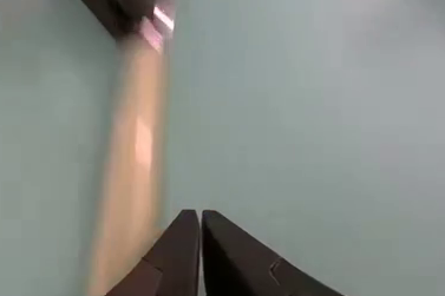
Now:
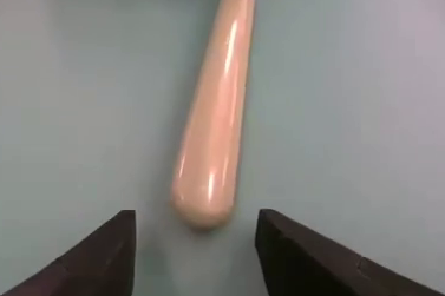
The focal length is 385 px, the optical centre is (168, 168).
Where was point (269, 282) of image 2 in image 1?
on the gripper
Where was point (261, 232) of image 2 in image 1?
on the gripper
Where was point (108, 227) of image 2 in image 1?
on the gripper
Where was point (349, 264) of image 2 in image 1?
on the gripper
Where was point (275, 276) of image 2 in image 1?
on the gripper
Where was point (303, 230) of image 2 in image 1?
on the gripper
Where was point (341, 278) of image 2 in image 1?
on the gripper
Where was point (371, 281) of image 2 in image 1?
on the gripper
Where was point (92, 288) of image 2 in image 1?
on the gripper
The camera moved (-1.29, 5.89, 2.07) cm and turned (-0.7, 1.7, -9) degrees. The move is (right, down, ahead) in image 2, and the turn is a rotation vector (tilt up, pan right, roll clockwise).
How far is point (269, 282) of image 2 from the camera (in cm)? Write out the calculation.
In image 1: it moves with the camera, so can't triangulate
Depth ≈ 9.8 cm
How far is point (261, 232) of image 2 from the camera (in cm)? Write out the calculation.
In image 1: it moves with the camera, so can't triangulate
Depth ≈ 10.5 cm
